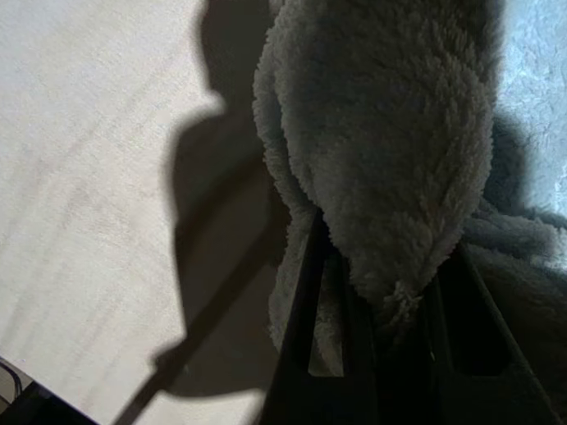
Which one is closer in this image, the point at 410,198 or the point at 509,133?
the point at 410,198

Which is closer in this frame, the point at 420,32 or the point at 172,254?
the point at 420,32

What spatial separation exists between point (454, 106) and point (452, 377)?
0.156ft

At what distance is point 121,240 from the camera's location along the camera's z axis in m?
0.169

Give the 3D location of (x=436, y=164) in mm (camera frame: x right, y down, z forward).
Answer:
(27, -9, 93)

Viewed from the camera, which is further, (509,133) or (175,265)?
(175,265)

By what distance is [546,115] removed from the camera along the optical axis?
0.401 feet

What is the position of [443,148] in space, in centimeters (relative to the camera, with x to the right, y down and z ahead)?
(2.9, -1.1, 9.3)

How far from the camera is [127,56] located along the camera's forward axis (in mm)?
152

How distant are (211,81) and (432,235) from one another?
0.277 feet

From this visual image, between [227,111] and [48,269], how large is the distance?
7.8 centimetres

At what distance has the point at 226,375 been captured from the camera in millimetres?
179

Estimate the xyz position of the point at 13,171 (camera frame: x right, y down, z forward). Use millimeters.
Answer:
(-80, -12, 167)

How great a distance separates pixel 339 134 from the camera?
0.324ft

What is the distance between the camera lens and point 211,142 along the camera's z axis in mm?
156

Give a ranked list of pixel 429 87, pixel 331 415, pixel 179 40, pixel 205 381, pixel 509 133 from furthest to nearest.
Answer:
pixel 205 381, pixel 179 40, pixel 509 133, pixel 429 87, pixel 331 415

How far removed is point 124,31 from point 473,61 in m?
0.097

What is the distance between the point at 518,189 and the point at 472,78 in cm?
4.6

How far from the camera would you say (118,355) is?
0.182 metres

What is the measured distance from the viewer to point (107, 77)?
155mm

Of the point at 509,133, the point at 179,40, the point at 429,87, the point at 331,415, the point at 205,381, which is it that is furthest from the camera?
the point at 205,381

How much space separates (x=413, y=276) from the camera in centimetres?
9.1
